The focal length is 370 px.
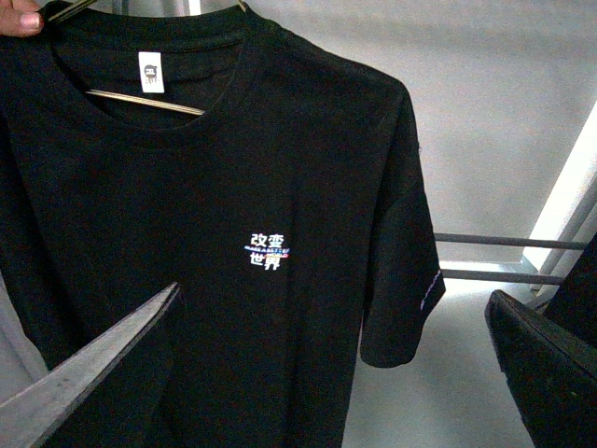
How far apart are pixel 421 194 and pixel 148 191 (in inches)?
9.38

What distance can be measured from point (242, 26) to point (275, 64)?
1.41 inches

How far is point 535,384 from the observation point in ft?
0.271

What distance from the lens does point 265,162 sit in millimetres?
306

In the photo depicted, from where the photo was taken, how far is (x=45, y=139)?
0.288 m

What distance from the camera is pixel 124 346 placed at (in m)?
0.074

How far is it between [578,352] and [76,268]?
398mm

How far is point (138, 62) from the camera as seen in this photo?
28.0cm

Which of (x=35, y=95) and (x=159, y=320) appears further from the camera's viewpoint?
(x=35, y=95)

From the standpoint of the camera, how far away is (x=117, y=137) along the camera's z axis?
0.282 meters

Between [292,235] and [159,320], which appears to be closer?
[159,320]

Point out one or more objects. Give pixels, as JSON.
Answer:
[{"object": "brass coat hanger", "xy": [149, 101]}]

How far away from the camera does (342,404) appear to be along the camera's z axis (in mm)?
466

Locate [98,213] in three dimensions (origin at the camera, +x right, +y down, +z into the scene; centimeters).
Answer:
(-17.6, -1.4, 32.5)

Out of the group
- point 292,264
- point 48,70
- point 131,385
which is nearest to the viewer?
point 131,385

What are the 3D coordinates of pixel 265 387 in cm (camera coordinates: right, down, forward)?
(-3.9, 18.6, 43.7)

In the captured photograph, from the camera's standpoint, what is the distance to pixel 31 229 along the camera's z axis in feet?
1.131

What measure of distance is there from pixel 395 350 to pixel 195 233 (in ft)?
0.782
